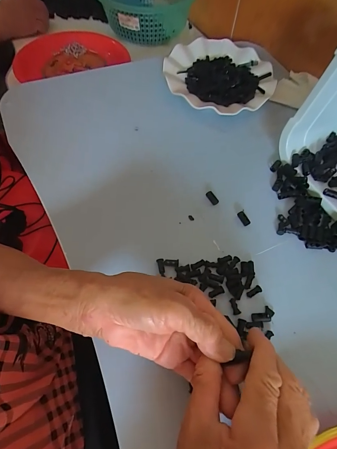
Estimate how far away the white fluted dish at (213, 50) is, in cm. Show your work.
Opposite edges: (163, 60), (276, 87)
Physical span: about 18.9 cm
Span in the image = sqrt((276 - 163)^2 + (87 - 60)^2) = 116 px
Focal length: about 260 px
Distance = focal length * physical span / span in the image = 260 * 18.9 / 116 = 42.4 cm
